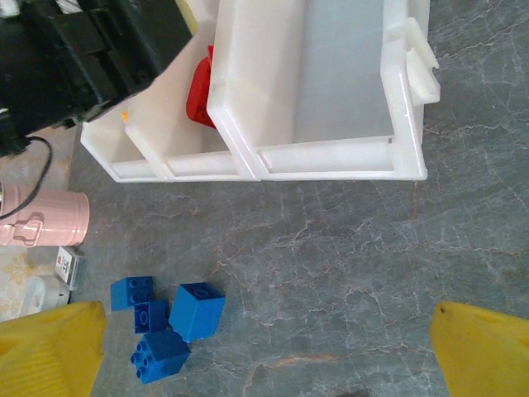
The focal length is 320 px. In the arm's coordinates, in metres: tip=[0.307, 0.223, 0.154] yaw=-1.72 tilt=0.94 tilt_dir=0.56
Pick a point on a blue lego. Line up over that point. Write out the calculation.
Blue lego: pixel (129, 291)
Going straight down, the gripper lands at: (419, 289)
Gap right in the picture ~ -0.293 m
Gap up in the picture ~ -0.015 m
Picture right, in the arm's axes = (cos(yaw), sin(yaw)) = (cos(-1.72), sin(-1.72)) = (-0.149, -0.989)
Picture up, in the arm's axes = (-sin(yaw), cos(yaw)) = (0.989, -0.149)
Move = gap right * picture right + gap up * picture up = -0.293 * (-0.149, -0.989) + (-0.015) * (0.989, -0.149) = (0.029, 0.292) m
New position = tip + move = (0.307, 0.223) + (0.029, 0.292) = (0.336, 0.515) m
Length of the move = sqrt(0.029**2 + 0.292**2) = 0.293 m
Lined up to begin with (within 0.02 m)? 0.293 >= 0.02, so no
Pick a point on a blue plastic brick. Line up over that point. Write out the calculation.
Blue plastic brick: pixel (197, 306)
Going straight down, the gripper lands at: (419, 289)
Gap right in the picture ~ -0.172 m
Gap up in the picture ~ -0.020 m
Picture right, in the arm's axes = (cos(yaw), sin(yaw)) = (cos(-1.72), sin(-1.72)) = (-0.149, -0.989)
Picture up, in the arm's axes = (-sin(yaw), cos(yaw)) = (0.989, -0.149)
Move = gap right * picture right + gap up * picture up = -0.172 * (-0.149, -0.989) + (-0.020) * (0.989, -0.149) = (0.006, 0.173) m
New position = tip + move = (0.307, 0.223) + (0.006, 0.173) = (0.313, 0.396) m
Length of the move = sqrt(0.006**2 + 0.173**2) = 0.173 m
Lined up to begin with (within 0.02 m)? 0.173 >= 0.02, so no
